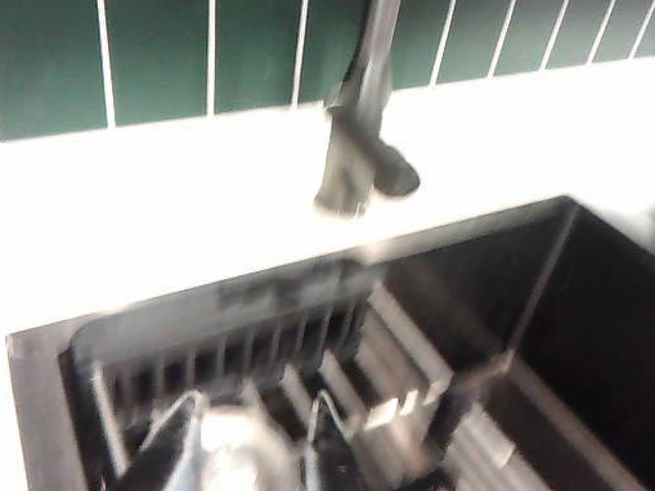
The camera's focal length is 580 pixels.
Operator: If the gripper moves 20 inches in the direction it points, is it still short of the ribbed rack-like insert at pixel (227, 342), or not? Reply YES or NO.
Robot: NO
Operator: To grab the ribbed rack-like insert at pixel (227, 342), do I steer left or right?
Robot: Left
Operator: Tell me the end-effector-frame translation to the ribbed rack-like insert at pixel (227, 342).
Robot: Left: 2.0 inches, down: 7.7 inches and forward: 8.5 inches
